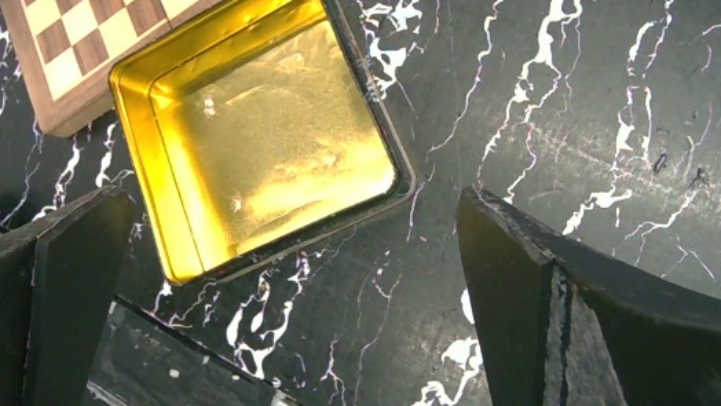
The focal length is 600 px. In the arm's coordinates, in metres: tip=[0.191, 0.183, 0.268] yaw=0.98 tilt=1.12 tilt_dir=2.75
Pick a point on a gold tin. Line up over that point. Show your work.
Gold tin: pixel (268, 158)
Spot straight below the gripper: (455, 234)
Offset right in the image ~ -0.130 m
Offset up in the image ~ 0.056 m
Image right, in the arm's axes = (cos(yaw), sin(yaw)) = (cos(0.98), sin(0.98)) = (0.557, 0.830)
Image up, in the arm's axes = (-sin(yaw), cos(yaw)) = (-0.830, 0.557)
Move = offset right * image right + offset up * image up = -0.130 * (0.557, 0.830) + 0.056 * (-0.830, 0.557) = (-0.119, -0.077) m
Target = tip + move = (0.191, 0.183) + (-0.119, -0.077) = (0.072, 0.106) m
Distance to move = sqrt((-0.119)**2 + (-0.077)**2) = 0.142 m
Lined up before the move (within 0.02 m)? 0.142 >= 0.02, so no
